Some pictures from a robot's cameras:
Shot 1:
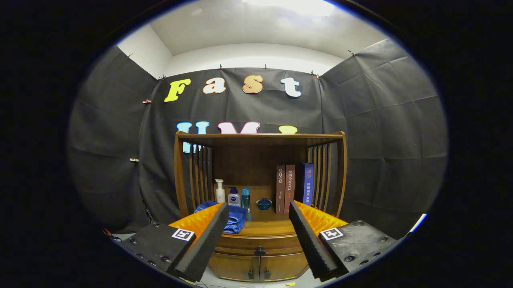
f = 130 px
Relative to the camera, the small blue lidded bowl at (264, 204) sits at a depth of 56.6 centimeters.
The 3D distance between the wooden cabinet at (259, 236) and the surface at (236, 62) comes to 189.3 centimeters.
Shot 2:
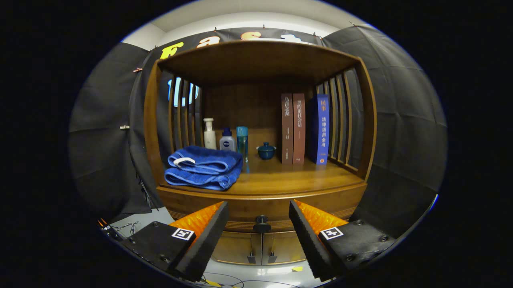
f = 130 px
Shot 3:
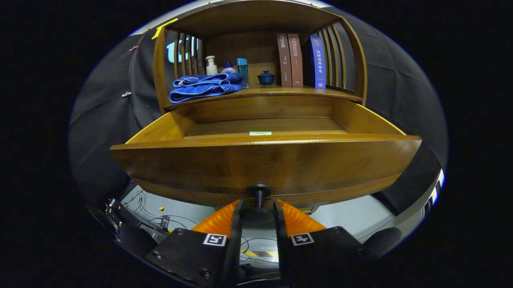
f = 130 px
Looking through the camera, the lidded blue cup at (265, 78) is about 42.4 centimeters away.
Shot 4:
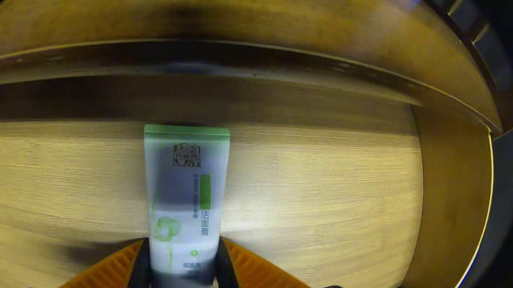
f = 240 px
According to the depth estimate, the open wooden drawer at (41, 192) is 9.7 centimeters from the camera.
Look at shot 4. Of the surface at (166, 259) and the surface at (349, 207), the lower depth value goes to the surface at (166, 259).
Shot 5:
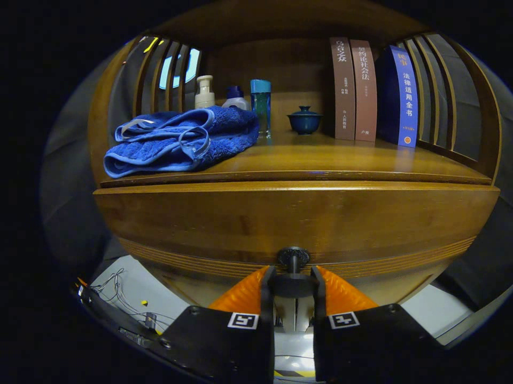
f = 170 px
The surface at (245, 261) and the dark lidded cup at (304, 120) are 29.7 centimeters apart.
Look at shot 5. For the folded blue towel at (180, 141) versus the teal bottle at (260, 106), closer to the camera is the folded blue towel.
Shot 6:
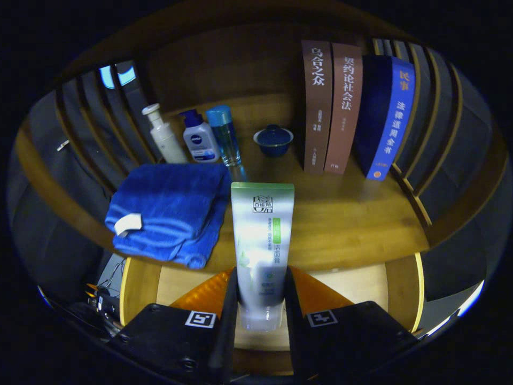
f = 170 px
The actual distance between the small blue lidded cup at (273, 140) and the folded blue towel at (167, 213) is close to 22.5 centimeters.
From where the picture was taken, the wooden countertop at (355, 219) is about 22.9 centimeters away.
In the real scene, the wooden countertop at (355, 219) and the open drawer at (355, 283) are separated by 16.0 centimeters, point to point.
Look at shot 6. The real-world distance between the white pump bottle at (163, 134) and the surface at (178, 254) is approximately 24.4 centimeters.
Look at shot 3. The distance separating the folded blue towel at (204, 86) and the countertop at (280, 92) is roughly 17.6 centimeters.
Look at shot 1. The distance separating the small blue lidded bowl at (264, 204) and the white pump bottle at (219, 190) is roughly 21.9 centimeters.
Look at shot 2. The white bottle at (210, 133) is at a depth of 44.9 centimeters.
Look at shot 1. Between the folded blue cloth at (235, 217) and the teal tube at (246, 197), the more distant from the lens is the teal tube.
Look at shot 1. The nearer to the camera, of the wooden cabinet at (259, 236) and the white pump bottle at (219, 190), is the wooden cabinet.
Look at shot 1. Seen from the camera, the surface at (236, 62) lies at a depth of 129.0 centimeters.
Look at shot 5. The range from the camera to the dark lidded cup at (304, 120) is 30.3 centimeters.
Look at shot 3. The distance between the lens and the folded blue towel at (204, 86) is 25.4 centimeters.
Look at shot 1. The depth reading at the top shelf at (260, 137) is 37.1 centimeters.
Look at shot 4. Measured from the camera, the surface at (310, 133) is 14.4 centimeters away.
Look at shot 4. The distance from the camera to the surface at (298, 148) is 14.2 centimeters.
